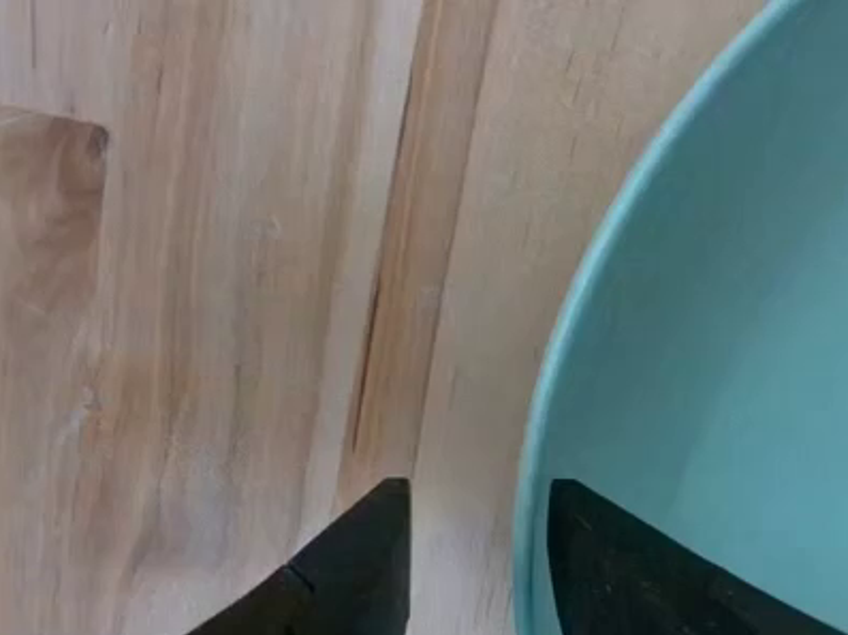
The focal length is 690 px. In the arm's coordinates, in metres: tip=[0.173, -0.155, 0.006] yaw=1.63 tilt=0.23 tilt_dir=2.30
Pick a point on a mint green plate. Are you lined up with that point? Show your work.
Mint green plate: pixel (821, 394)
Where the gripper would land: (457, 466)
Error right in the image ~ 0.069 m
Error up in the image ~ 0.013 m
Image right, in the arm's axes = (cos(yaw), sin(yaw)) = (cos(1.63), sin(1.63)) = (-0.059, 0.998)
Image up, in the arm's axes = (-sin(yaw), cos(yaw)) = (-0.998, -0.059)
Move = error right * image right + error up * image up = 0.069 * (-0.059, 0.998) + 0.013 * (-0.998, -0.059) = (-0.017, 0.068) m
Target = tip + move = (0.173, -0.155) + (-0.017, 0.068) = (0.156, -0.087) m
Distance to move = sqrt((-0.017)**2 + 0.068**2) = 0.070 m
Lined up (within 0.02 m)? 0.070 >= 0.02, so no
